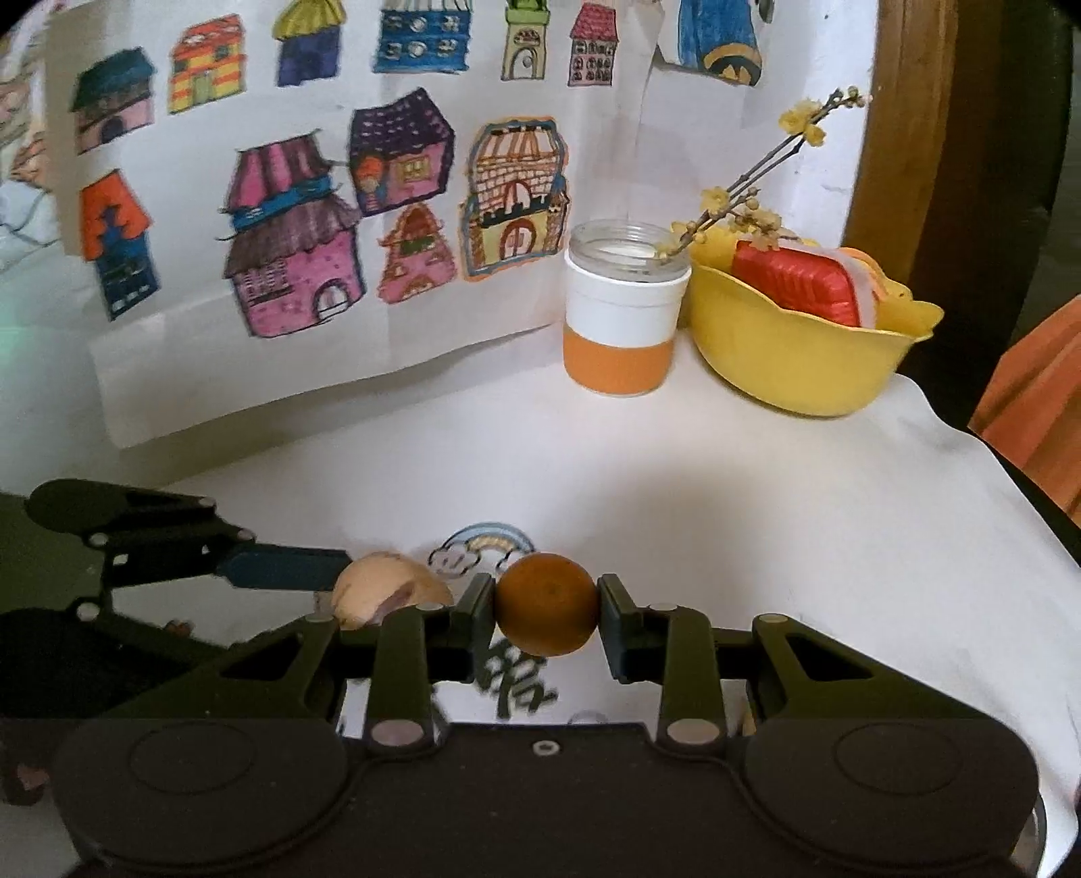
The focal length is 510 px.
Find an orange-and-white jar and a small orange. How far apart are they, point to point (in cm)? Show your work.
Orange-and-white jar: pixel (625, 294), depth: about 29.2 cm
Small orange: pixel (546, 598), depth: about 13.3 cm
Gap across the image: about 14.8 cm
Depth gap = 29.2 - 13.3 = 15.9 cm
Total distance = sqrt(gap across the image^2 + depth gap^2) = sqrt(14.8^2 + 15.9^2) = 21.7 cm
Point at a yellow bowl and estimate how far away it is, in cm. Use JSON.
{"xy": [805, 364], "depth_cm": 29.1}
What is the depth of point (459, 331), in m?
0.320
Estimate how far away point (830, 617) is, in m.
0.222
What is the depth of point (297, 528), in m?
0.251
